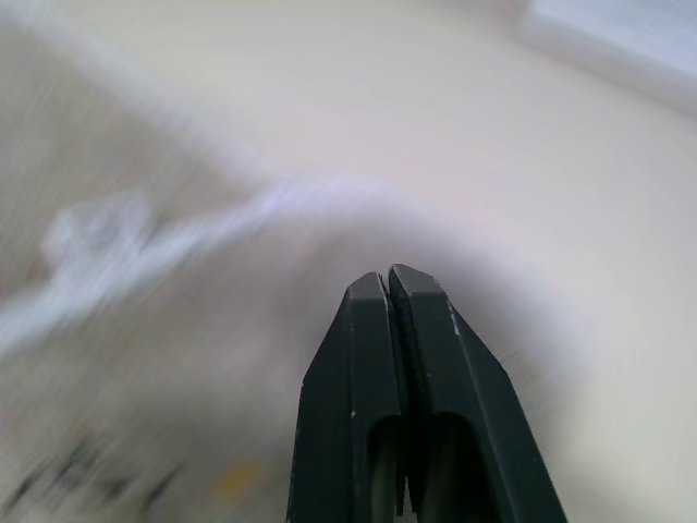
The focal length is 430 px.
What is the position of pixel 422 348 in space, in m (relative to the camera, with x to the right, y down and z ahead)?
(0.012, 0.013, 0.065)

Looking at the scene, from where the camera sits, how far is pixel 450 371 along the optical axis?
62 mm

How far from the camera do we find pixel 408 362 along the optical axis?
0.067 meters

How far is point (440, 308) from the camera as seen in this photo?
72 millimetres

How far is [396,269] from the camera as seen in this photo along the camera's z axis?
87 millimetres

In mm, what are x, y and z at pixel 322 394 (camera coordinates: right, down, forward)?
(-3, 19, 62)

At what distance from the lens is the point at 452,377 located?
6.1 cm

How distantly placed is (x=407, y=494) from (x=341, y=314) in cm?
3.1

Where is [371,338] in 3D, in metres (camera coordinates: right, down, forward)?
(0.005, 0.012, 0.068)

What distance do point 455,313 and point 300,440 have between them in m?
0.033

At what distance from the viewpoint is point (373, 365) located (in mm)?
63

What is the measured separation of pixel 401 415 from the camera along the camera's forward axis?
5.8 centimetres

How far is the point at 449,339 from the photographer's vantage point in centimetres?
6.7

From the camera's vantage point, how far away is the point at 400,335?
2.89 inches
